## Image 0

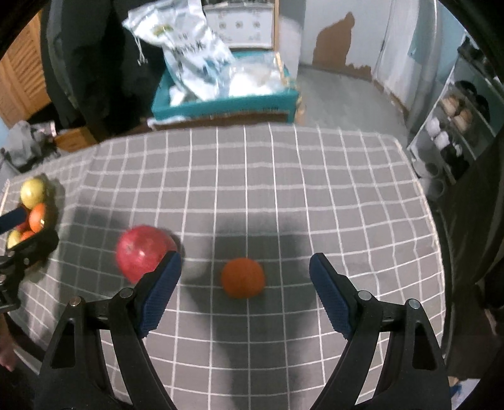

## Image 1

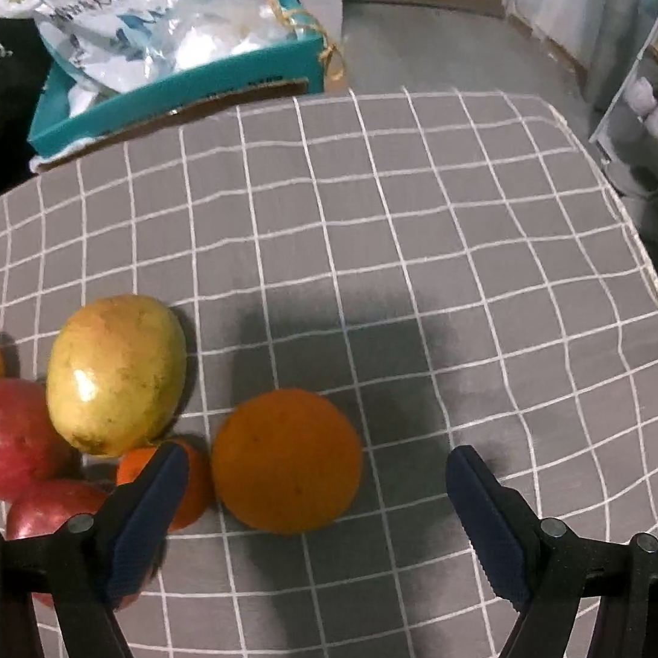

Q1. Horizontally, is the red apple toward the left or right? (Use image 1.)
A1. left

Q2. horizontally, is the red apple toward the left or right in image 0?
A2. left

